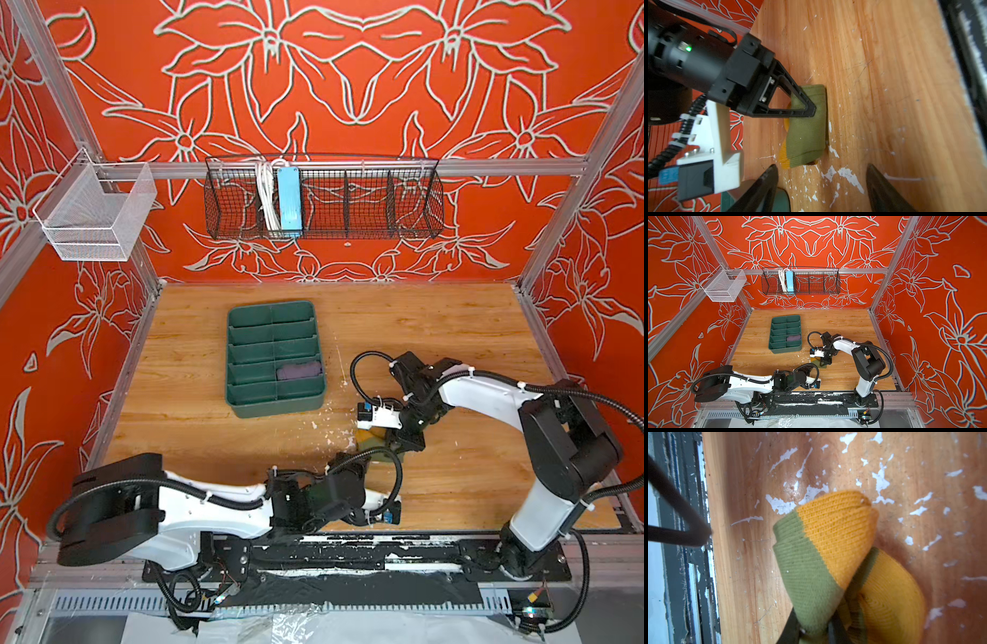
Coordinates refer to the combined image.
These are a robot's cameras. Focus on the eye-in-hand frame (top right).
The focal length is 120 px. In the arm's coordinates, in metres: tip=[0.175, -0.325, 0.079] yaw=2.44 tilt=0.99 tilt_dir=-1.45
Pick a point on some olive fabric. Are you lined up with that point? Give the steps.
Olive fabric: pixel (807, 128)
Going straight down, the gripper lands at: (862, 153)
Gap right in the image ≈ -0.054 m
Gap up in the image ≈ 0.027 m
Image right, in the arm's axes = (cos(yaw), sin(yaw)) = (cos(2.44), sin(2.44)) = (-0.764, 0.645)
Image up, in the arm's axes = (-sin(yaw), cos(yaw)) = (-0.645, -0.764)
Move = gap right · image right + gap up · image up = -0.054 · (-0.764, 0.645) + 0.027 · (-0.645, -0.764) = (0.024, -0.055) m
Target = tip + move = (0.175, -0.325) + (0.024, -0.055) = (0.199, -0.380) m
Length of the move = √(0.024² + (-0.055)²) = 0.060 m
Lined up (within 0.02 m)? 0.060 ≥ 0.02, so no
